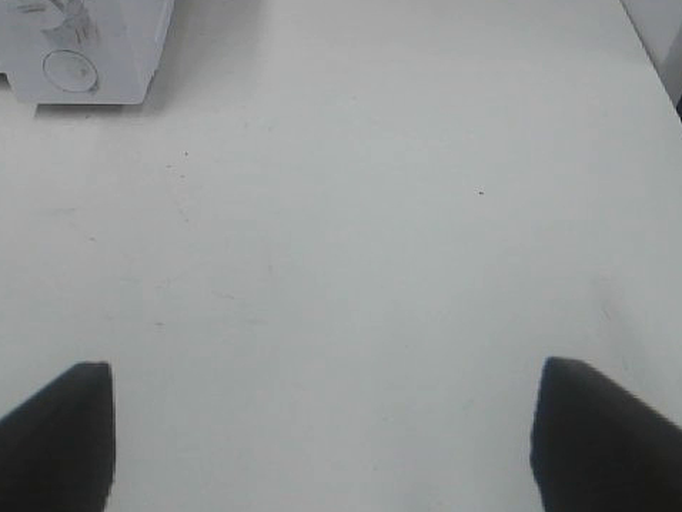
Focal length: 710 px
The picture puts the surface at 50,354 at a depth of 16 inches.
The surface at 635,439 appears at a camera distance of 4 inches.
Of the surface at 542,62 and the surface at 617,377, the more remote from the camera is the surface at 542,62.
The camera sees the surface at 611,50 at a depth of 23 inches.
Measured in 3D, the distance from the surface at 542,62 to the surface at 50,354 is 17 inches.
